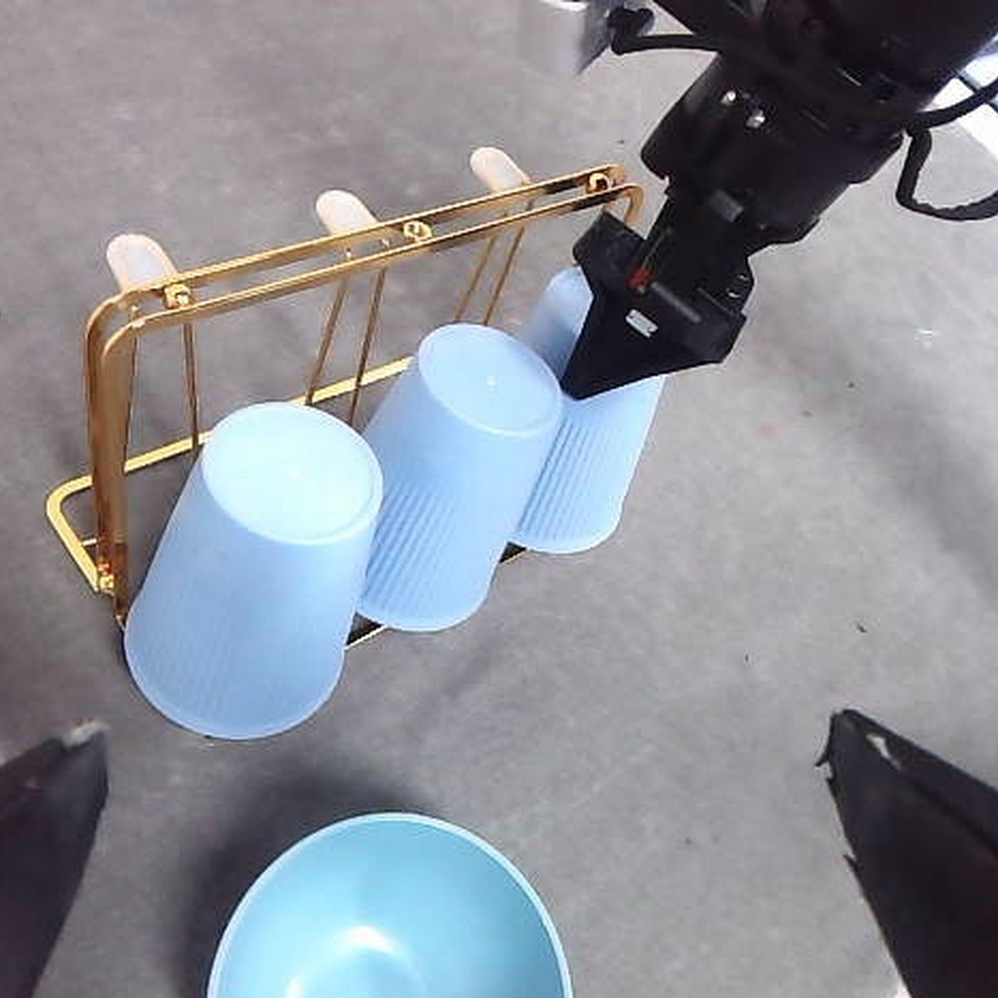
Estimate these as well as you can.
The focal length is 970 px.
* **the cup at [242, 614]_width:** 67 millimeters
